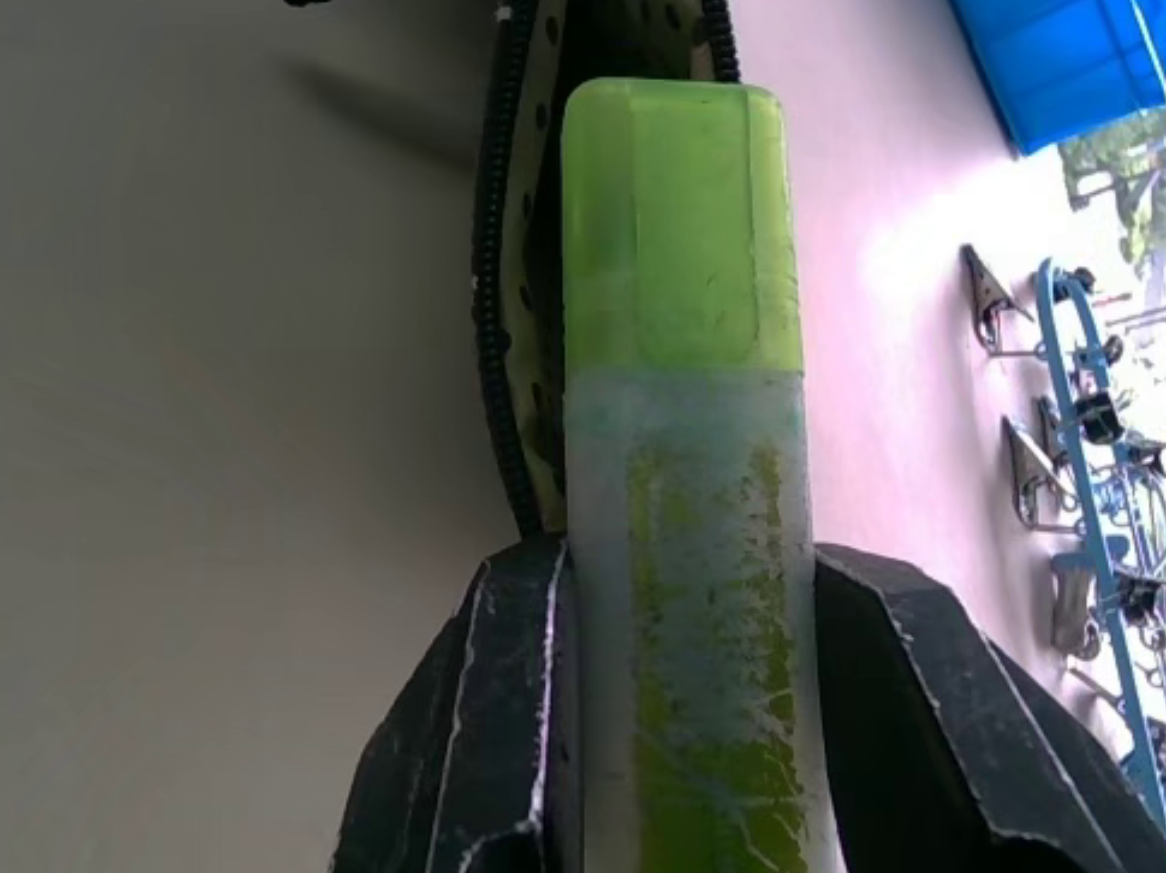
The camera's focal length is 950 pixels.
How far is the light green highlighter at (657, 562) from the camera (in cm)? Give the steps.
True size ~ 2.2 cm
Endpoints: (573, 566), (811, 556)
Size in pixels = sqrt((811 - 573)**2 + (566 - 556)**2) = 238 px
Depth = focal length * true size / size in pixels = 950 * 2.2 / 238 = 8.8 cm
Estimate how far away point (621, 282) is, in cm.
9.3
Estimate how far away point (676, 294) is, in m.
0.092
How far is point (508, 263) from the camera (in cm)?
11.2
